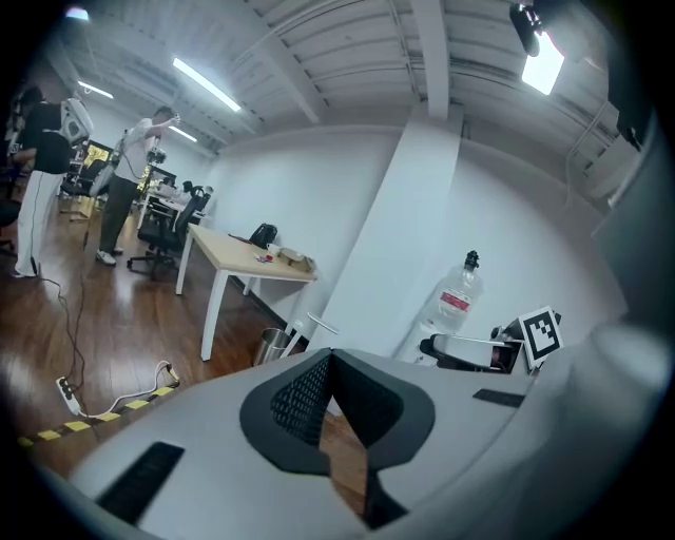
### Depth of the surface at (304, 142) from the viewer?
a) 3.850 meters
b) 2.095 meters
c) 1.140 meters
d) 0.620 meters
b

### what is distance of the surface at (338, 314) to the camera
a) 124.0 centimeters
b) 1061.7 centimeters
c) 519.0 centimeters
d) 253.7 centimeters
a

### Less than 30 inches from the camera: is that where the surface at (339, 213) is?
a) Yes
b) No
b

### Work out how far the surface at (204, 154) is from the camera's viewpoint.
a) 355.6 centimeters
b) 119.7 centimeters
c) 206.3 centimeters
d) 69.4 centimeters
a

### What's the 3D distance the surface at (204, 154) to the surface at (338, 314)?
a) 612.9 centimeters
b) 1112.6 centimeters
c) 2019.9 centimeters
a

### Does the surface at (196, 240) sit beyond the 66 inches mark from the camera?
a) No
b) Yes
a

